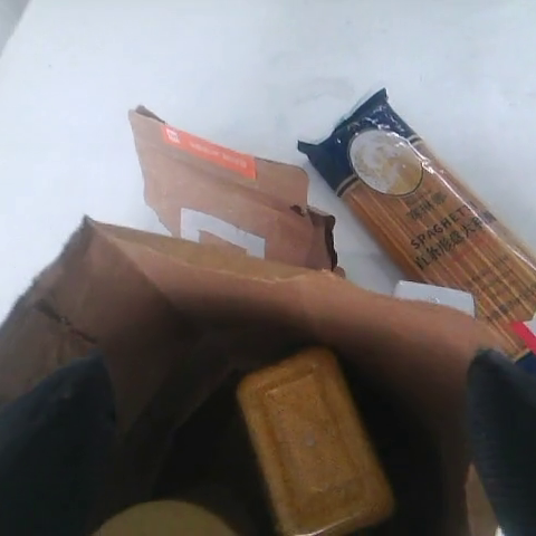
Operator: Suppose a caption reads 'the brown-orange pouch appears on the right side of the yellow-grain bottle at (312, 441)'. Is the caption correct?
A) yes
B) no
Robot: B
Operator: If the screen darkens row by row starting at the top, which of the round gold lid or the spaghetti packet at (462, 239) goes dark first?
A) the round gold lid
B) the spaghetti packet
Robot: B
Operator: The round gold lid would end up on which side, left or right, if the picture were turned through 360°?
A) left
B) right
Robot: A
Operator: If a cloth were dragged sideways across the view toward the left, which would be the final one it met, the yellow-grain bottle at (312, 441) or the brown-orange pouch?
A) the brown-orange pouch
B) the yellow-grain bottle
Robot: A
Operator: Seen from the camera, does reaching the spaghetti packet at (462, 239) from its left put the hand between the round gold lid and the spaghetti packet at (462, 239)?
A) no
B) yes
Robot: B
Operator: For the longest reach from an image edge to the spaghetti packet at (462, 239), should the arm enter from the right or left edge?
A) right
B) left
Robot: B
